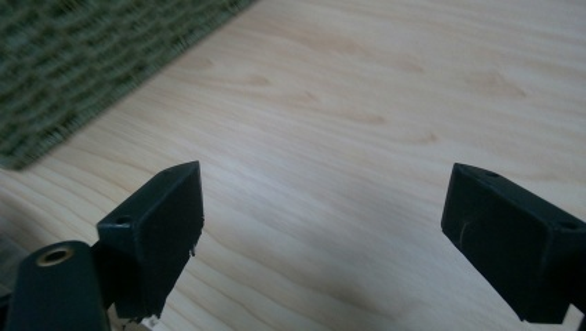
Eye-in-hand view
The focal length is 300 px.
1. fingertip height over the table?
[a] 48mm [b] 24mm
a
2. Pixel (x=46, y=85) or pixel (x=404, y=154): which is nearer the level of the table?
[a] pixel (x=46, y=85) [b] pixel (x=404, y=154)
b
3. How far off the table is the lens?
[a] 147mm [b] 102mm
a
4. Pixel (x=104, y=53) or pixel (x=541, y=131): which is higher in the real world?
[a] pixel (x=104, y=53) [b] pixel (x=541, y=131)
a
